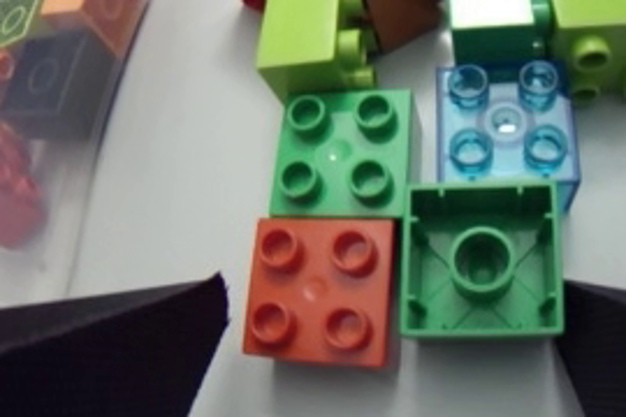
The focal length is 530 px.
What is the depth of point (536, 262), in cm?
10.4
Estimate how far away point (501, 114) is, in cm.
11.6
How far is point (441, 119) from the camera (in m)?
0.118
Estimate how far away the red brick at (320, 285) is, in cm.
11.3
